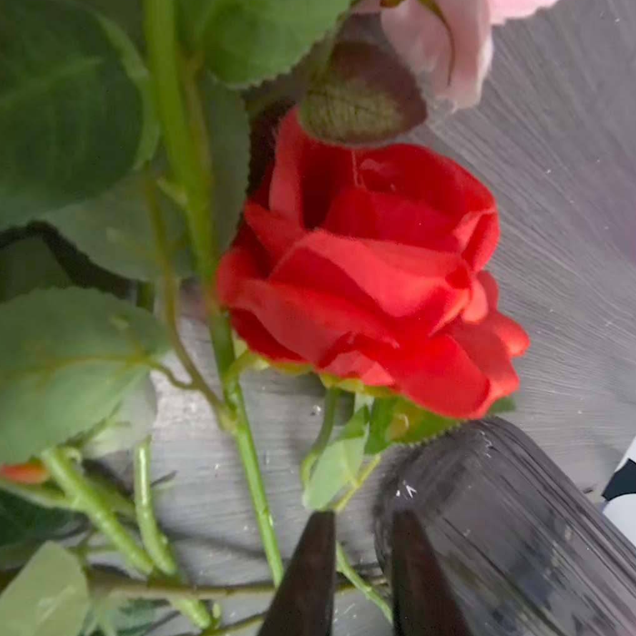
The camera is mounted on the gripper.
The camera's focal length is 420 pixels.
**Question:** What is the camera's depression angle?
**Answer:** 47°

